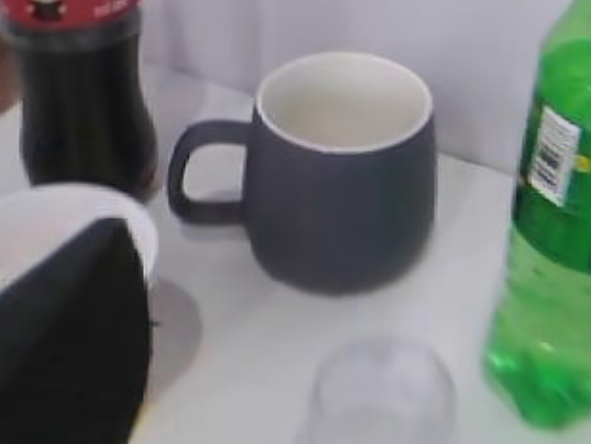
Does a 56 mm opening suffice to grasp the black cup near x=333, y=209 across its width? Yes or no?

no

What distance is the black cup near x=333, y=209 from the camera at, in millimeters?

It's roughly 388 mm from the lens.

